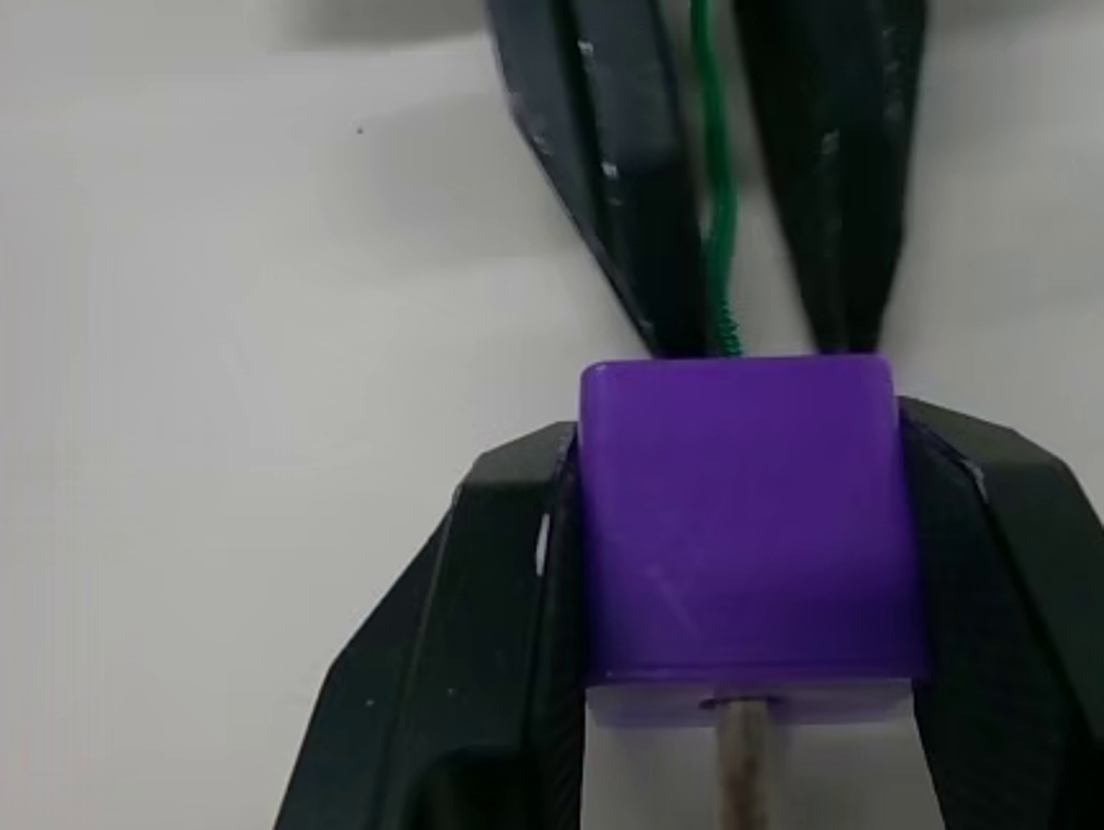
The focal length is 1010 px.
Input: Any idea how wide the purple block near (743, 481) is in cm? Just the number.
Output: 2.6
